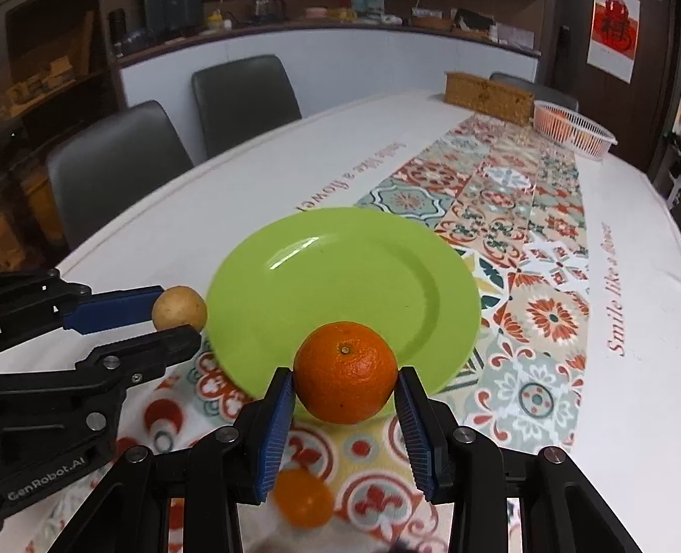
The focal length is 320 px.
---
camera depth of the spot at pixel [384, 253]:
0.292 m
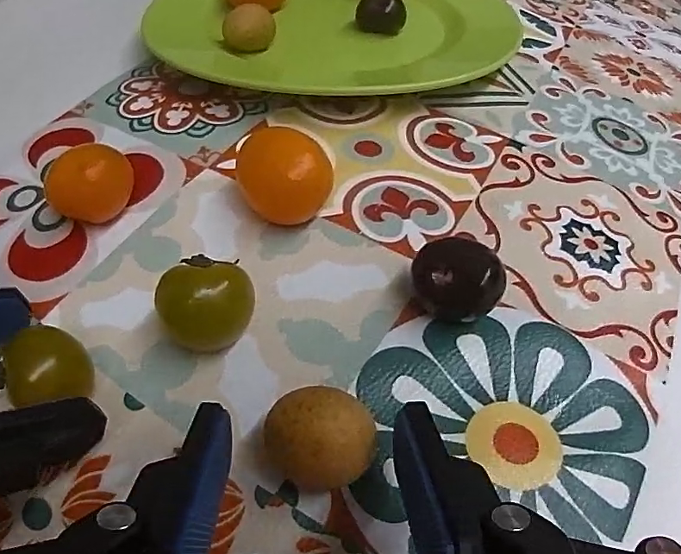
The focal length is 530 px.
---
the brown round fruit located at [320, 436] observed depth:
0.115 m
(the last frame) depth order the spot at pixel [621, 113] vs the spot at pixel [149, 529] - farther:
the spot at pixel [621, 113]
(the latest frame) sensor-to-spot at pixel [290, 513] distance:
0.126 m
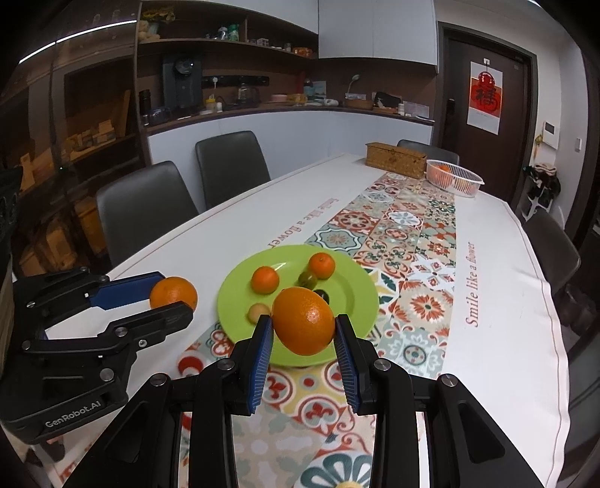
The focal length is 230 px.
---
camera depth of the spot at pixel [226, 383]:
0.068 m
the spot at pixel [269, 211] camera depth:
0.554 m
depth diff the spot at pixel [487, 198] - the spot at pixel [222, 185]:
-0.269 m
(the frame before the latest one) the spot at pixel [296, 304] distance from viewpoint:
0.168 m
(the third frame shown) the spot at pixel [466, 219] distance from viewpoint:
0.555 m
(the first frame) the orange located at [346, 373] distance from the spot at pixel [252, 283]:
0.182 m
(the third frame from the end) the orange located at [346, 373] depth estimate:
0.102 m
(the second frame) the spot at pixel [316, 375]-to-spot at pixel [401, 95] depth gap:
0.094 m
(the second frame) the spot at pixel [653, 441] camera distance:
0.140 m
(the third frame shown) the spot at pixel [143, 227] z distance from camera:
0.704 m
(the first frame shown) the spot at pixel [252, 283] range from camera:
0.264 m
